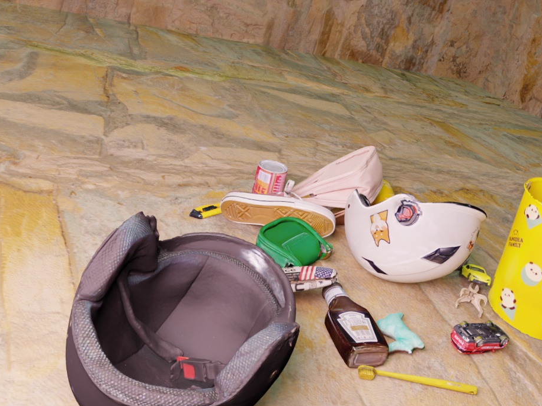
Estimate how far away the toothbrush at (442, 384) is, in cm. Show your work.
Edge pixels: (357, 370), (477, 393)
True size across the line of sight ≈ 18.5 cm
Size in pixels = √((477 − 357)² + (393 − 370)²) = 122 px
Focal length ≈ 540 px
Distance = focal length × true size ÷ size in pixels = 540 × 18.5 ÷ 122 = 81.9 cm
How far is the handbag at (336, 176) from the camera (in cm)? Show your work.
Edge pixels: (291, 192), (378, 157)
True size across the line of sight ≈ 21.4 cm
Size in pixels = √((378 − 291)² + (192 − 157)²) = 94 px
Distance = focal length × true size ÷ size in pixels = 540 × 21.4 ÷ 94 = 122.9 cm
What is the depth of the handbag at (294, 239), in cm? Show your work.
Edge pixels: (256, 244), (331, 245)
True size across the line of sight ≈ 14.1 cm
Size in pixels = √((331 − 256)² + (245 − 244)²) = 75 px
Distance = focal length × true size ÷ size in pixels = 540 × 14.1 ÷ 75 = 101.5 cm
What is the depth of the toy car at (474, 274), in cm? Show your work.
Edge pixels: (460, 271), (491, 279)
True size across the line of sight ≈ 6.6 cm
Size in pixels = √((491 − 460)² + (279 − 271)²) = 32 px
Distance = focal length × true size ÷ size in pixels = 540 × 6.6 ÷ 32 = 111.4 cm
